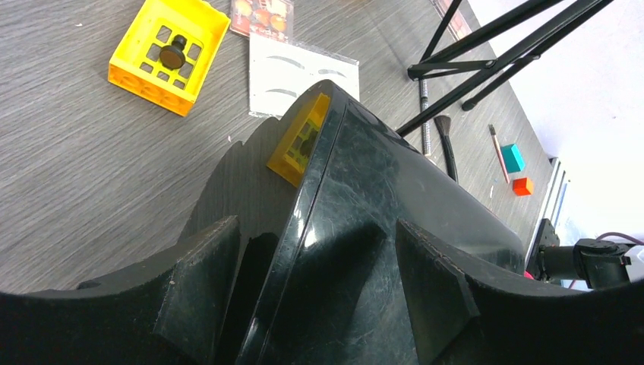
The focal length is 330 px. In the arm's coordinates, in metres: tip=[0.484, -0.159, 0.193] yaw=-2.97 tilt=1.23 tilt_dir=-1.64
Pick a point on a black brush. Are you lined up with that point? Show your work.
Black brush: pixel (443, 125)
Spot straight below the gripper: (316, 223)
Offset right in the picture: about 0.351 m
Offset up in the picture: about 0.215 m
Picture right, in the arm's axes = (cos(yaw), sin(yaw)) = (cos(-2.97), sin(-2.97)) = (-0.985, -0.171)
Picture up, in the arm's axes = (-sin(yaw), cos(yaw)) = (0.171, -0.985)
Move = offset right * picture right + offset up * picture up = 0.351 * (-0.985, -0.171) + 0.215 * (0.171, -0.985) = (-0.309, -0.272) m
New position = tip + move = (0.484, -0.159) + (-0.309, -0.272) = (0.175, -0.431) m
Distance to move = sqrt((-0.309)^2 + (-0.272)^2) = 0.412 m
Lined up (within 0.02 m)? 0.412 >= 0.02, so no
